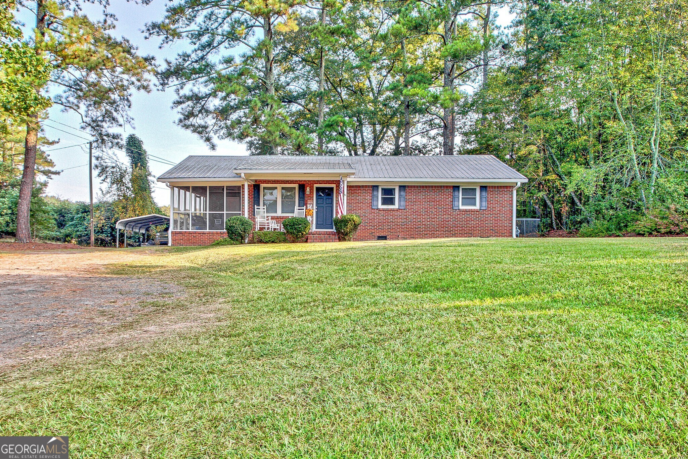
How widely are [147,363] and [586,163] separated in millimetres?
18240

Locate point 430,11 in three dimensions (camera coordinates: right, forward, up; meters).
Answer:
(4.46, 16.81, 11.31)

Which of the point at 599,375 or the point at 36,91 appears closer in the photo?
the point at 599,375

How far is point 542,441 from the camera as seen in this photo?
1.26 metres

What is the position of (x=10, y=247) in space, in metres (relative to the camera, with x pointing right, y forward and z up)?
(-11.11, 10.82, -0.59)

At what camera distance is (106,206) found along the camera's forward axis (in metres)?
18.9

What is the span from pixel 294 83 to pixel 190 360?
23.1 m

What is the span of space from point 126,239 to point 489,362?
1972 centimetres

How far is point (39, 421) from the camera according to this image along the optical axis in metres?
1.43

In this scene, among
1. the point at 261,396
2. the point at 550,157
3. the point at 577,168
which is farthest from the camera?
the point at 550,157

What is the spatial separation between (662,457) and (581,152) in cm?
1742

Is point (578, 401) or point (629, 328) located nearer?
point (578, 401)

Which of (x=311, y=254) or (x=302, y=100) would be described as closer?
(x=311, y=254)

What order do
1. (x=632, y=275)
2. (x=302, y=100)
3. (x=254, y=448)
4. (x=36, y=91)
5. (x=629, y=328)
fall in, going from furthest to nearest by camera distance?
(x=302, y=100), (x=36, y=91), (x=632, y=275), (x=629, y=328), (x=254, y=448)

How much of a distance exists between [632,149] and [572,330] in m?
14.0

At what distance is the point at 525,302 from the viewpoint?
2980 mm

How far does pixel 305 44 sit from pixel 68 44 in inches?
496

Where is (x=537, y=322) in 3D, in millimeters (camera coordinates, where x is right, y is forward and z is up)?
(1456, 2445, -701)

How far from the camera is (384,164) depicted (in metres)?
15.1

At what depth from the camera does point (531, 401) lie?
4.89ft

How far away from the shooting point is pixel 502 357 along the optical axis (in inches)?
75.6

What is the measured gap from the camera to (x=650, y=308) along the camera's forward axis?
2621mm

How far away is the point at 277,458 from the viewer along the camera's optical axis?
121 centimetres
